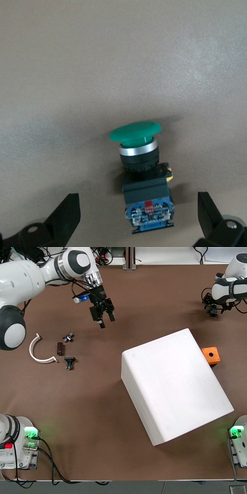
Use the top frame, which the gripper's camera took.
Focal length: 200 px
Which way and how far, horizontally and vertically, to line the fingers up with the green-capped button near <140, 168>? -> For the TCP to aim directly at the green-capped button near <140, 168>, the required in-plane correction is 0.1 inches to the right and 1.0 inches up.
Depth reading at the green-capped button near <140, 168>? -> Relative to the camera, the green-capped button near <140, 168> sits at a depth of 6.0 inches.
